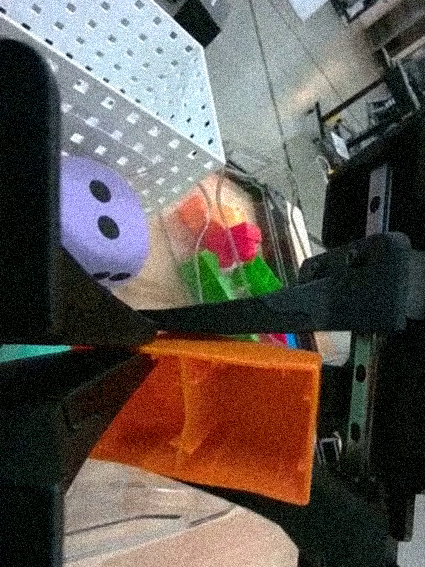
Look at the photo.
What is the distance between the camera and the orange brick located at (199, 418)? about 0.108 metres
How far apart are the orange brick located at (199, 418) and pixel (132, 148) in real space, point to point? about 0.245 metres
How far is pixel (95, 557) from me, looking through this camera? about 0.245 metres
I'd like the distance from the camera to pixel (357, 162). about 0.146 metres
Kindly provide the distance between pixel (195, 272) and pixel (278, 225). about 0.258 metres
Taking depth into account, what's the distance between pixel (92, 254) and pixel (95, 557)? about 0.205 metres
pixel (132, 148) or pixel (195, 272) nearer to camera pixel (132, 148)
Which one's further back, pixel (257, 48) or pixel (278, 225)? pixel (257, 48)
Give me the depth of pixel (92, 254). about 0.242 metres
